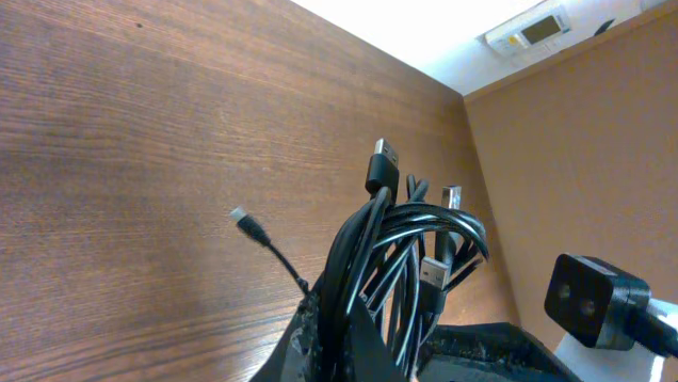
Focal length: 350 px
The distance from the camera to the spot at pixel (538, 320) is seventy-eight centimetres.
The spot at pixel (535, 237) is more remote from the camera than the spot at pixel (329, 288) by seventy-one centimetres.
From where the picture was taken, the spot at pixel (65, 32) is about twenty-six centimetres away.
